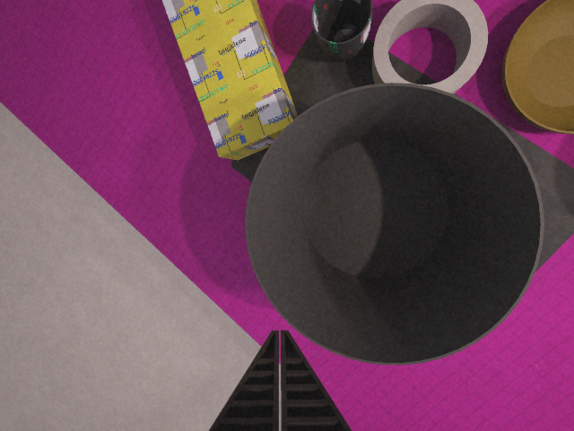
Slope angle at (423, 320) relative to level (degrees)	85°
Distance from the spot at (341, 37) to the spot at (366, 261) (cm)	27.3 centimeters
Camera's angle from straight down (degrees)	15°
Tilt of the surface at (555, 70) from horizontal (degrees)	0°
